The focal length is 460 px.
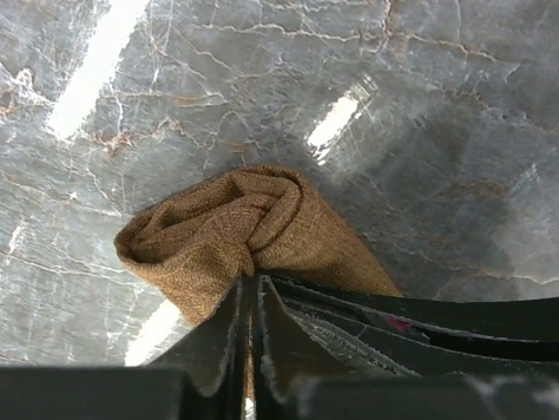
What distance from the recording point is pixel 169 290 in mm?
150

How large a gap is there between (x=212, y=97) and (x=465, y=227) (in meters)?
0.107

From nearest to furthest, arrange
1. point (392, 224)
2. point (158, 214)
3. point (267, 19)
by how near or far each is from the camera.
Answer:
1. point (267, 19)
2. point (158, 214)
3. point (392, 224)

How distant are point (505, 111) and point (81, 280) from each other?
16.6 centimetres

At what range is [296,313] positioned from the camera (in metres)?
0.147

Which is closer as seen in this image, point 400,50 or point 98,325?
point 400,50

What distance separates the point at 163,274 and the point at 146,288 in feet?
0.145

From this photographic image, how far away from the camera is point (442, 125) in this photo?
0.157 metres

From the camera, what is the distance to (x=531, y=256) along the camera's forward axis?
0.624 ft

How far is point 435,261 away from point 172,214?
0.346 ft

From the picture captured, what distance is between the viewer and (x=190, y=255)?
5.55 inches

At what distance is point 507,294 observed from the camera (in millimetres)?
200

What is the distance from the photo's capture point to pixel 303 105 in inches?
5.91

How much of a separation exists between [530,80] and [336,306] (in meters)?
0.095

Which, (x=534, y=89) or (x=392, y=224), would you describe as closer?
(x=534, y=89)

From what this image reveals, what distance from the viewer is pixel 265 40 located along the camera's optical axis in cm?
13.9

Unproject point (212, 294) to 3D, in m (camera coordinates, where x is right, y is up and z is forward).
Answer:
(-0.022, -0.027, 0.149)

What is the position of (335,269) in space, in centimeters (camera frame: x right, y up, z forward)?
(1.9, -2.0, 15.8)

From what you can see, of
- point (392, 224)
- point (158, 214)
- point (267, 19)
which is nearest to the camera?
point (267, 19)

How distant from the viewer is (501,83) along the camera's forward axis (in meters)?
0.152

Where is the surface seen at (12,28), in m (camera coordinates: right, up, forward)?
(-0.077, 0.052, 0.131)
